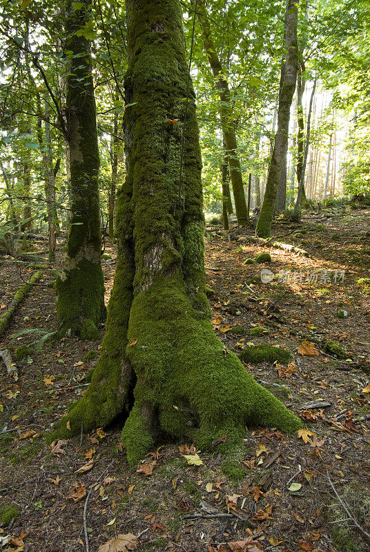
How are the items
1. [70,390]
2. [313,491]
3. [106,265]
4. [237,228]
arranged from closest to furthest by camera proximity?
[313,491] < [70,390] < [106,265] < [237,228]

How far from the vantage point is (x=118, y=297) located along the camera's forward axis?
3119 mm

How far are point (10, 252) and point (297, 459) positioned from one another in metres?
9.51

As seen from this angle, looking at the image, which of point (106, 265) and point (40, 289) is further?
point (106, 265)

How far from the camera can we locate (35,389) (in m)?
3.98

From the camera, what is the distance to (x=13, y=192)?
4.86 metres

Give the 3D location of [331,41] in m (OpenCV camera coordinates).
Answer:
(4.98, -7.97, 9.47)

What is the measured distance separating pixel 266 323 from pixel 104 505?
12.4ft

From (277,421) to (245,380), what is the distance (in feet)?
1.38

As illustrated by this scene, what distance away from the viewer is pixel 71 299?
207 inches

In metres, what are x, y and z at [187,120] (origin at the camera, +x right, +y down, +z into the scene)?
(0.03, -1.73, 3.10)

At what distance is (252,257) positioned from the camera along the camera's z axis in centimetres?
929

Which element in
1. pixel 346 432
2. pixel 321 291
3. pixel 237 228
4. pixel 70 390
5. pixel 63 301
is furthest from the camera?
pixel 237 228

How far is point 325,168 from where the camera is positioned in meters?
50.9

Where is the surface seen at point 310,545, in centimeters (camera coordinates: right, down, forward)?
(71, 153, 159)

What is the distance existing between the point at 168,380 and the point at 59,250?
1020 cm

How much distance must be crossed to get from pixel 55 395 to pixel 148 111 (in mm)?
3712

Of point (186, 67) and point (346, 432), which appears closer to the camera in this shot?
point (346, 432)

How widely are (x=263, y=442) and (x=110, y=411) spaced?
147 centimetres

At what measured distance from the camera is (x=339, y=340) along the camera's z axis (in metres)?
4.55

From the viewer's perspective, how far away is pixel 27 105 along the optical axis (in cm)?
477

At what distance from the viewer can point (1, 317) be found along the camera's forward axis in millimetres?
5711
